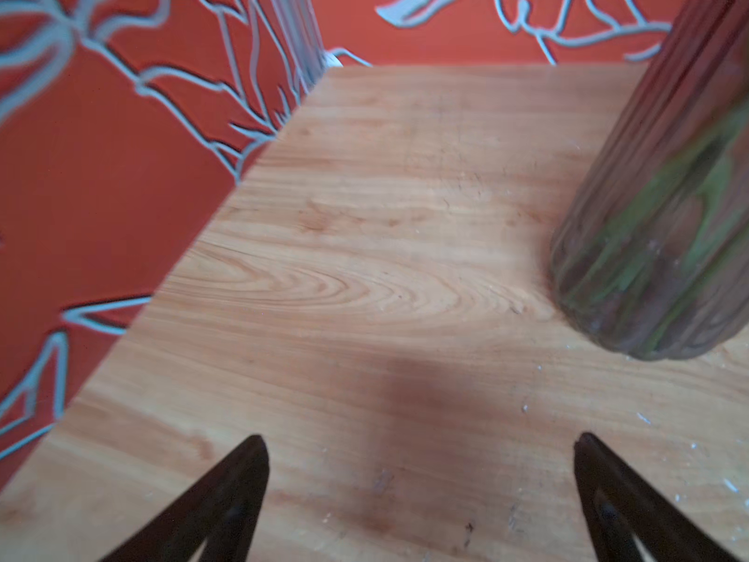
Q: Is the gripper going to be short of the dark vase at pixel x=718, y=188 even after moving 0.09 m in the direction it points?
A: No.
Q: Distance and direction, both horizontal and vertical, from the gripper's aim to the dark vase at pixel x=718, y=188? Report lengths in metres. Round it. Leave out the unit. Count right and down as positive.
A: (0.11, -0.06)
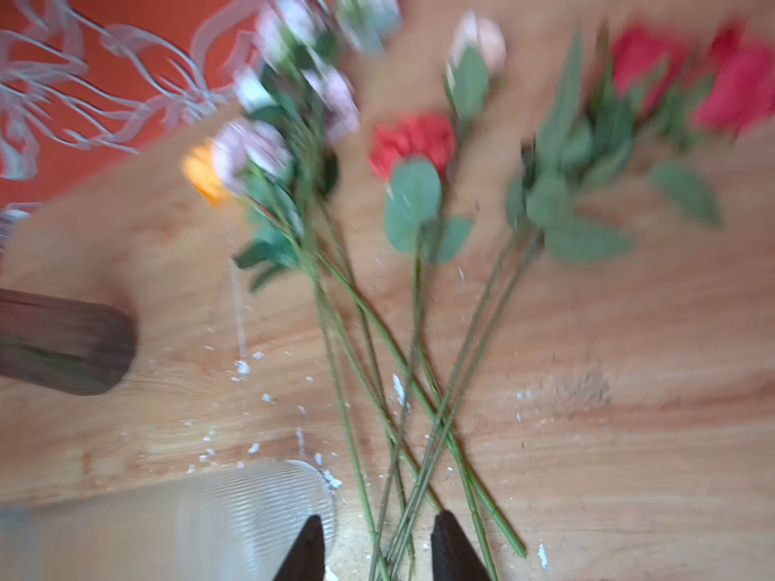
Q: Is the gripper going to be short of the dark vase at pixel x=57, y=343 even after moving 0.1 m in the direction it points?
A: Yes.
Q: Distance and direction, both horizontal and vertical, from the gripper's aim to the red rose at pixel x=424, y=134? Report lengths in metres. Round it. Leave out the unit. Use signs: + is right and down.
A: (0.04, -0.08)
